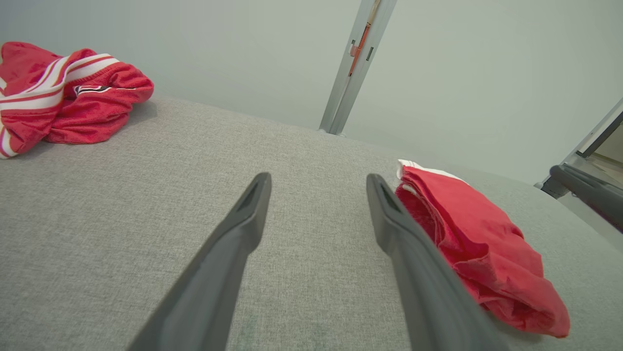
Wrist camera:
Which is the more distant of point (x=145, y=103) and point (x=482, y=22)? -> Point (x=482, y=22)
camera to point (x=154, y=160) longer than camera to point (x=122, y=54)? Return a boolean. -> False
Say the depth of point (x=376, y=278). -> 8.3 inches
Quick one: depth of point (x=103, y=78)? -> 10.2 inches
Say the depth of point (x=467, y=208). -> 8.7 inches
